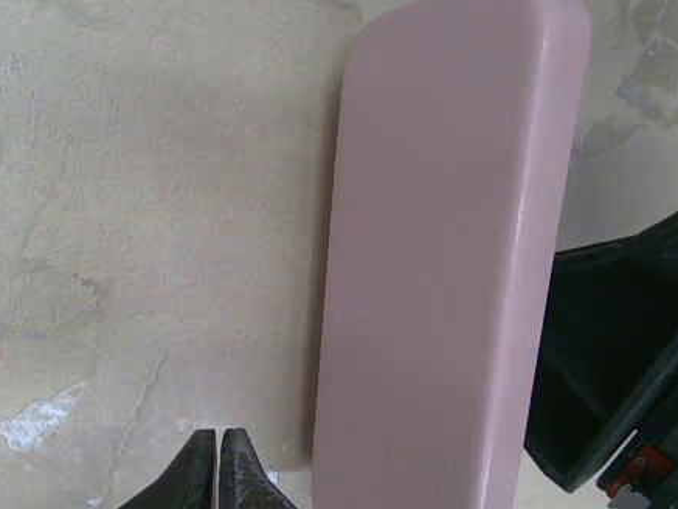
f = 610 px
Does the extended centerline of the gripper come within 0.04 m of the pink case at (464, 83)? Return a boolean.
Answer:
false
How far ahead of your fingertips is the pink case at (464, 83), counting only the way the gripper faces?
Answer:
~0.056 m
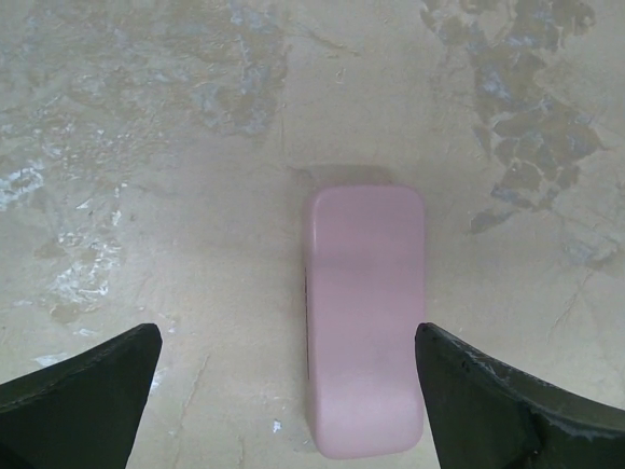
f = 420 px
Does the extended centerline of the gripper come within 0.04 m of the pink case at (364, 250)? Return a boolean.
Answer:
false
How far ahead of your fingertips is the pink case at (364, 250), counting only the way the gripper faces?
Answer:
~0.084 m
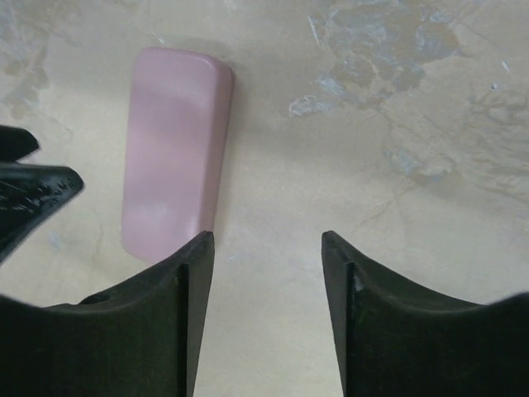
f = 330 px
Does the extended centerline of the gripper come within 0.025 m of the pink case at (180, 93)? Return a boolean.
Answer:
false
How far ahead of your fingertips is the pink case at (180, 93), counting only the way the gripper faces?
Answer:
~0.120 m
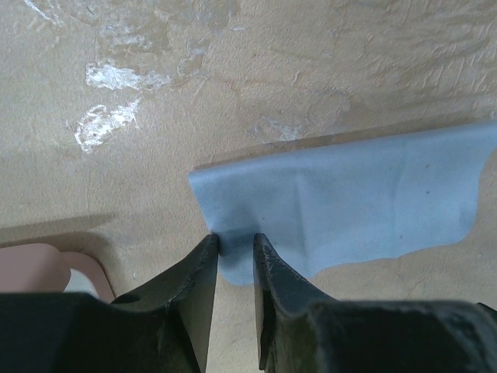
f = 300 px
How far ahead of your fingertips is the light blue cloth at (394, 196), counting only the way the gripper faces?
Answer:
~0.015 m
